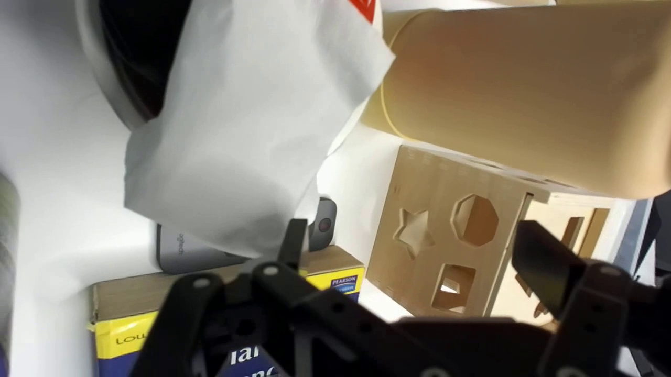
Point (274, 230) is how far from point (384, 154)?
a) 7 cm
b) 4 cm
c) 12 cm
d) 21 cm
Answer: d)
Which has the larger depth value, point (435, 28) or point (545, 333)?
a) point (545, 333)
b) point (435, 28)
Answer: b)
From the camera, how far is point (274, 230)?
a) 15 cm
b) 7 cm
Answer: a)
How much farther away does point (384, 154) sit than point (103, 234)?
a) 3 cm
b) 12 cm
c) 6 cm
Answer: b)
